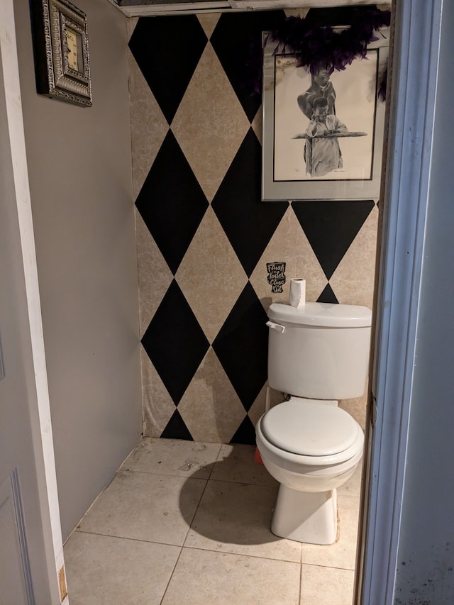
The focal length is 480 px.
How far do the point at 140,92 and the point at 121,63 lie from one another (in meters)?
0.14

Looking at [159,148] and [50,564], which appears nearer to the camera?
[50,564]

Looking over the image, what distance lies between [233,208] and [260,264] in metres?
0.30

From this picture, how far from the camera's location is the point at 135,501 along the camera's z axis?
2068mm

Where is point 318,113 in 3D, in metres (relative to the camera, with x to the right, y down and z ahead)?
(0.39, -0.82, 2.06)

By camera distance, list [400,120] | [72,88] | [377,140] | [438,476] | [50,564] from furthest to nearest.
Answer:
1. [377,140]
2. [72,88]
3. [50,564]
4. [438,476]
5. [400,120]

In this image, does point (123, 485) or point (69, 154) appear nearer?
point (69, 154)

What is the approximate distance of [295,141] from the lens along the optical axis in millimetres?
2104

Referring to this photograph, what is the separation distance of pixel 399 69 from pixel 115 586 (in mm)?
1741

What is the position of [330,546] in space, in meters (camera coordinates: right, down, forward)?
(0.40, 0.93, 1.83)

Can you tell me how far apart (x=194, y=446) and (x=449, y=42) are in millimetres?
2182

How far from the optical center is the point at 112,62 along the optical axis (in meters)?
2.03

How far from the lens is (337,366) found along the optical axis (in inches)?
80.0

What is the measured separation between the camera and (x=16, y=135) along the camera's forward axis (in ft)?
3.59

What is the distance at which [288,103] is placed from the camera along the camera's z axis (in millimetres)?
2076

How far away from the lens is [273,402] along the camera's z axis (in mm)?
2385

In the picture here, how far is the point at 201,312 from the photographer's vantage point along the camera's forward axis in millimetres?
2373

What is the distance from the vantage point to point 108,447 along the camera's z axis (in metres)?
2.15

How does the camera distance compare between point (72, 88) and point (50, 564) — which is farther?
point (72, 88)

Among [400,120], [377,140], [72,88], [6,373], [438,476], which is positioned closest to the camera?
[400,120]

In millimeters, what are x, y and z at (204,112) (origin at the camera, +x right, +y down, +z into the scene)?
(-101, -861, 2164)

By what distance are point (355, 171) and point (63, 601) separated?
191 cm

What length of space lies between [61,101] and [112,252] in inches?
26.3
